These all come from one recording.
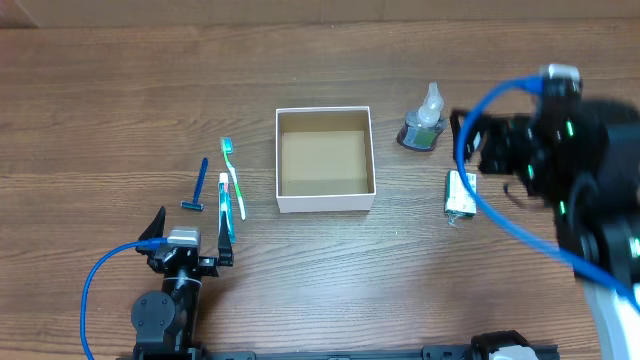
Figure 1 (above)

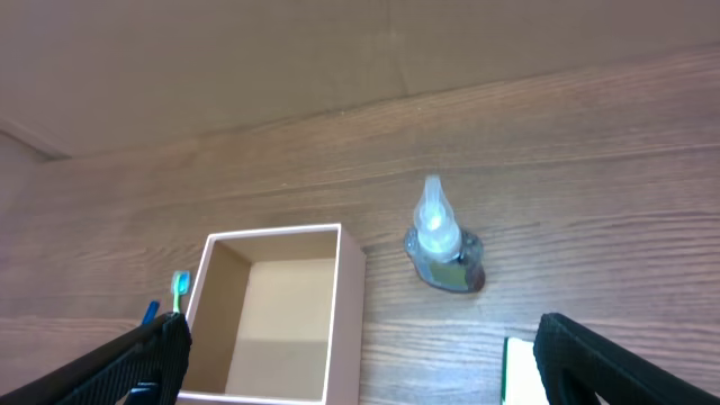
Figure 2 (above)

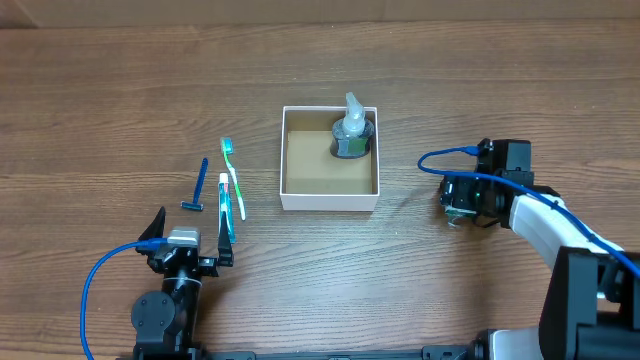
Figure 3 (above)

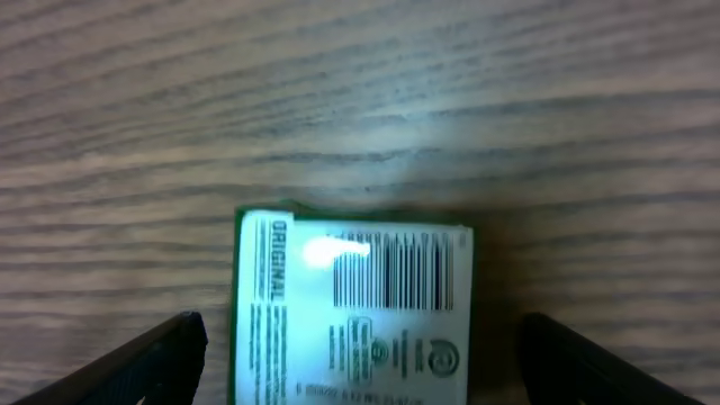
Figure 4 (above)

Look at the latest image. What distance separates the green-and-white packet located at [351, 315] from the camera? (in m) 0.076
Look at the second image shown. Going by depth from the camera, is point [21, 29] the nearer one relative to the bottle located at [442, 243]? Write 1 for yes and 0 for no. 0
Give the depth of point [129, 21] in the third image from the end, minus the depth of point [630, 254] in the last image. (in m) 0.436
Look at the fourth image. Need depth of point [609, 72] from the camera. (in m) 0.095
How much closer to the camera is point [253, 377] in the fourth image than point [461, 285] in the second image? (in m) 0.334
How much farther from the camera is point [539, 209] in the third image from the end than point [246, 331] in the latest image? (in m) 0.387
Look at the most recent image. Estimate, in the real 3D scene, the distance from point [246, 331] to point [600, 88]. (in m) 0.107
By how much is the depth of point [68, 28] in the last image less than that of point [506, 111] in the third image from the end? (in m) 0.438
